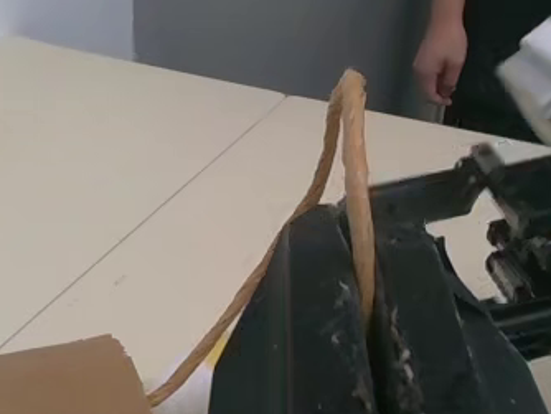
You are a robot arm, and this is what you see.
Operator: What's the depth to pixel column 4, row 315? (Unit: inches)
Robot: 14.9
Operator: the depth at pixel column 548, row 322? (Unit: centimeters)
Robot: 24.1
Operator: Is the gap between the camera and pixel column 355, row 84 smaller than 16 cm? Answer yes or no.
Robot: Yes
